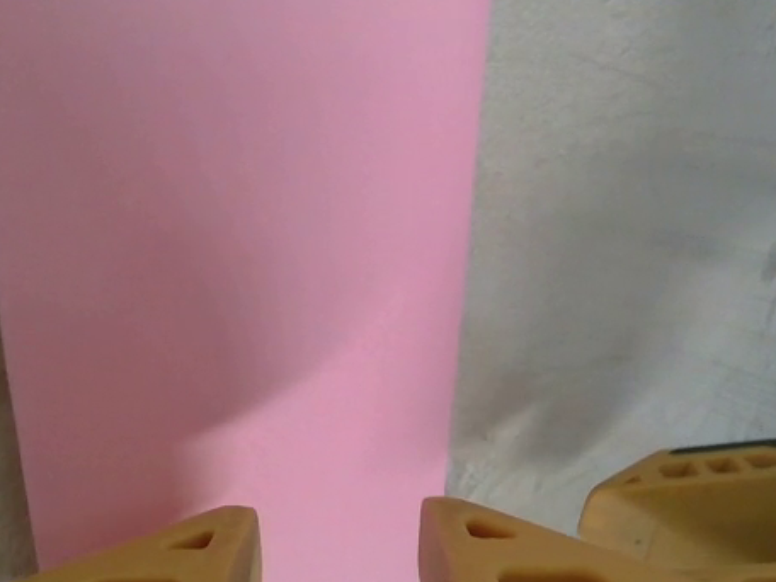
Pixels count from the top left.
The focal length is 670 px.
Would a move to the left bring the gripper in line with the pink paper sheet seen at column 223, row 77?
yes
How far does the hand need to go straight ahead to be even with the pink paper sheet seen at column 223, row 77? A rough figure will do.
Around 3 cm to go.
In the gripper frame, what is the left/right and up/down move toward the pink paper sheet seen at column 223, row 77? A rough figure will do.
Go 2 cm left and 6 cm up.
